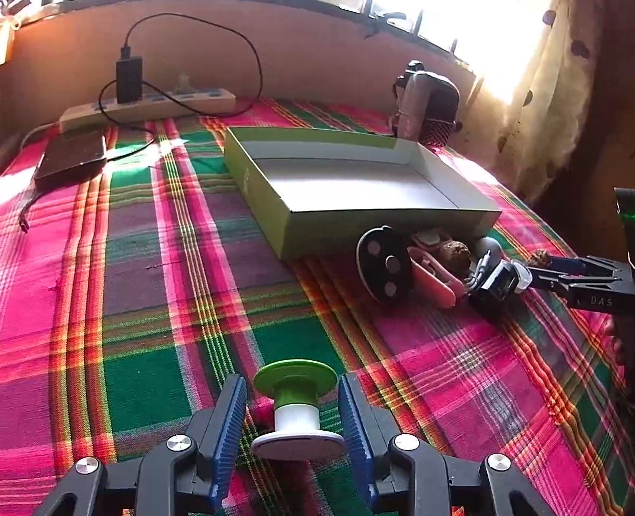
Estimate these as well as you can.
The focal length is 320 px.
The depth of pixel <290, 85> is 55 centimeters.
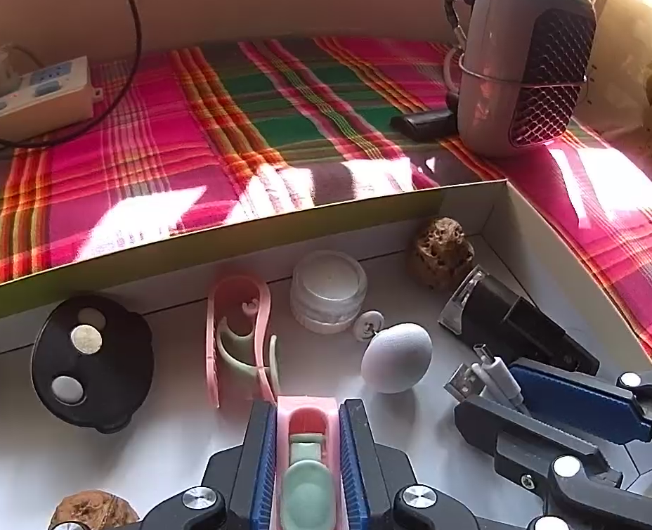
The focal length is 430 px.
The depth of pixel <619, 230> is 25 centimeters.
